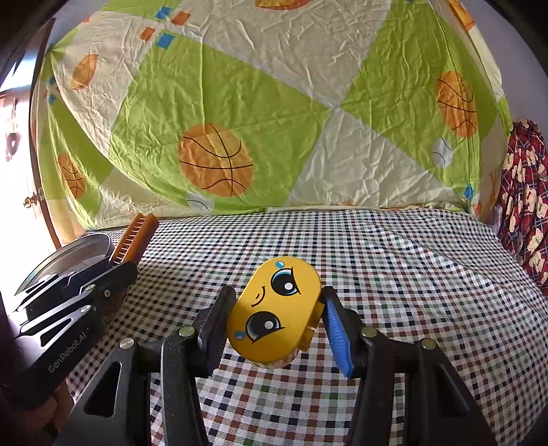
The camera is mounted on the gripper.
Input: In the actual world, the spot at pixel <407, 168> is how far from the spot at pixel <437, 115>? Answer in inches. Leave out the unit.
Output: 6
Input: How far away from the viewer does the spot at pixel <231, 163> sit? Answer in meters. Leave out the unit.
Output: 0.38
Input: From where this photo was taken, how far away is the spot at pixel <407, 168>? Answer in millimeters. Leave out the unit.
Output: 352
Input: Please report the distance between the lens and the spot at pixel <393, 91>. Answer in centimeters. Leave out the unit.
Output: 28
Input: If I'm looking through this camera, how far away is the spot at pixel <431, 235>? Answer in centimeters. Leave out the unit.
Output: 29
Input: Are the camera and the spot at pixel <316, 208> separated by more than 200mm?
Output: yes
